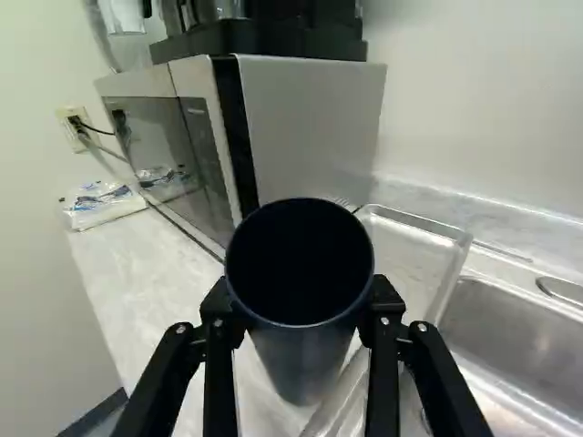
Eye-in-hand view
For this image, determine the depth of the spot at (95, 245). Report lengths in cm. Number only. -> 49.6
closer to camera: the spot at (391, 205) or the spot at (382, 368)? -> spot at (382, 368)
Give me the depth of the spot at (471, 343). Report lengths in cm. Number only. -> 41.3
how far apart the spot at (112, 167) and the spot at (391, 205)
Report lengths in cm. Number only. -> 82.2
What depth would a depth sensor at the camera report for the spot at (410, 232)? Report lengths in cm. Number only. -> 49.6
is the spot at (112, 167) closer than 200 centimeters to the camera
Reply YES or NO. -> YES.
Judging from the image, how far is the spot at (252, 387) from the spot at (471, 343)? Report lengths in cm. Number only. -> 42.0
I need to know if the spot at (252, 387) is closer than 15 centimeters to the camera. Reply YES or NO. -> NO.
